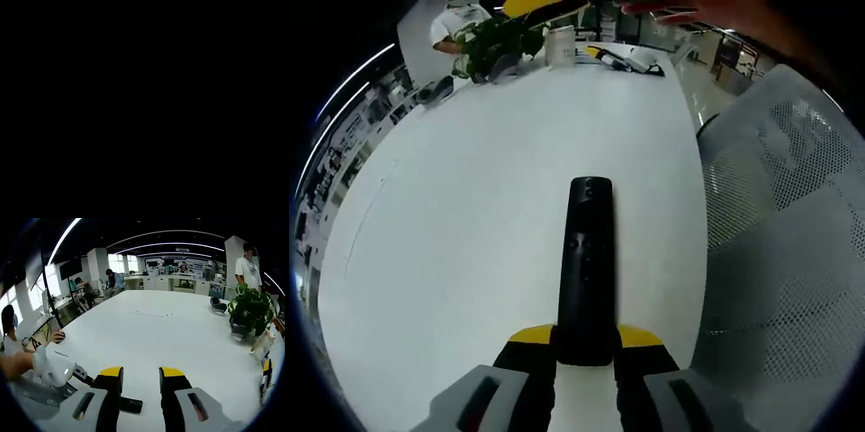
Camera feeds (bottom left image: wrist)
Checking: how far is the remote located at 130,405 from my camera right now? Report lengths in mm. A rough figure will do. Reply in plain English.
That's 162 millimetres.
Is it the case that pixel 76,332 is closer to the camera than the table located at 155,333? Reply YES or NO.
NO.
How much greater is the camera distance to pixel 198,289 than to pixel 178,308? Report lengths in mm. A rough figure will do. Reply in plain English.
Just about 1452 millimetres.
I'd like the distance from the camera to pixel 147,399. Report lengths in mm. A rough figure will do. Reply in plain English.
Maybe 189 millimetres.
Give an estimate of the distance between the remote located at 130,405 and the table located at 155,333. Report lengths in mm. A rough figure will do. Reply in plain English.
The distance is about 308 millimetres.
